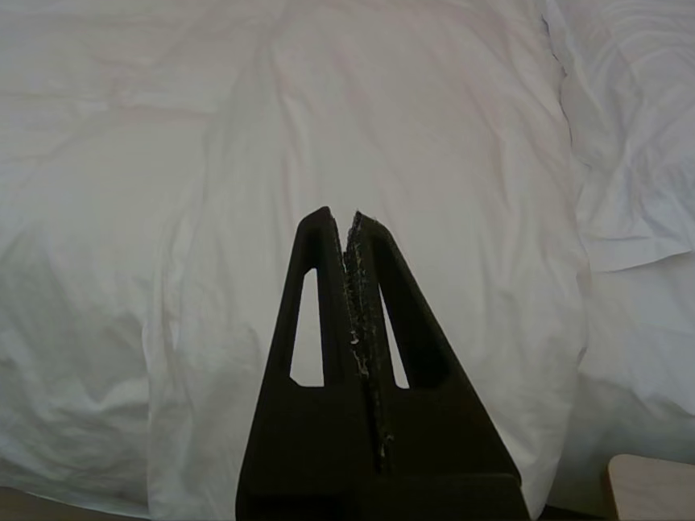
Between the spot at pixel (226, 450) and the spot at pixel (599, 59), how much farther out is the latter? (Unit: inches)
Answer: 8.6
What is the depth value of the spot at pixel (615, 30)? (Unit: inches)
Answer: 27.0
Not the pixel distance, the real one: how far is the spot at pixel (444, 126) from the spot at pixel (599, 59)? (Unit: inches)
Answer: 11.5
